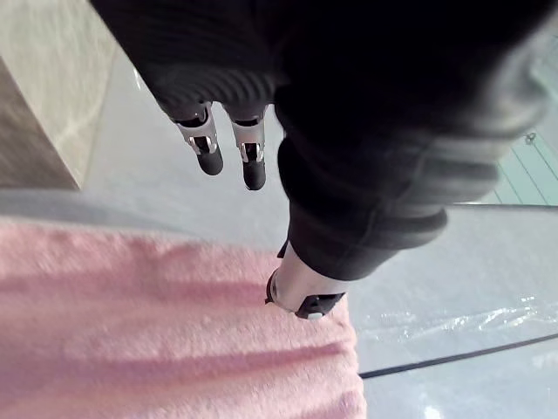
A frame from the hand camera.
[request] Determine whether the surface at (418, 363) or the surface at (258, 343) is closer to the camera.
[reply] the surface at (258, 343)
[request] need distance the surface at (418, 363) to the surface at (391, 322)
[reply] 4.7 cm
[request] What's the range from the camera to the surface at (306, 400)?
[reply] 17.6 cm
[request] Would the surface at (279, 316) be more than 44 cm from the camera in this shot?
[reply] nope
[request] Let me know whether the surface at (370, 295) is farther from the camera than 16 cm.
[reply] yep
